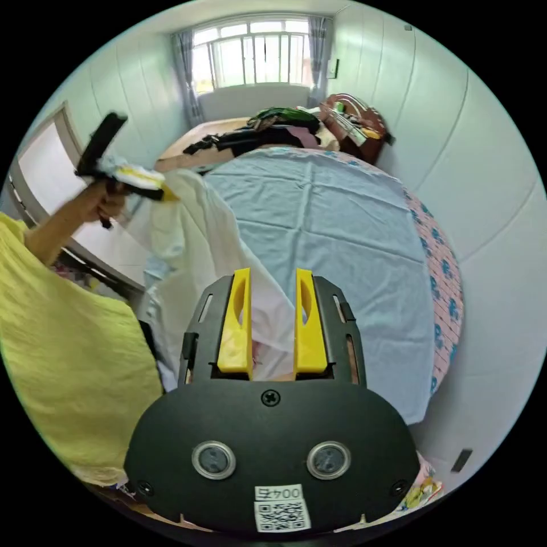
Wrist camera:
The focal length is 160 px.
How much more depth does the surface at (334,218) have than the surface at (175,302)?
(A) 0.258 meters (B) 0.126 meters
B
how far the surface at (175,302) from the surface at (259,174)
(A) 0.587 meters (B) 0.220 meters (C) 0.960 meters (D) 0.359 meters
A
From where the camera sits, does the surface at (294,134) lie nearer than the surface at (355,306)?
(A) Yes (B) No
B
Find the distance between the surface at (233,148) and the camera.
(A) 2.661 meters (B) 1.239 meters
B
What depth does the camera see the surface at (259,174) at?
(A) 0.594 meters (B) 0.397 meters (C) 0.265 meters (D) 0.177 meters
A
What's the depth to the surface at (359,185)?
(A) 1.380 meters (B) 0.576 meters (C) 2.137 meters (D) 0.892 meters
B
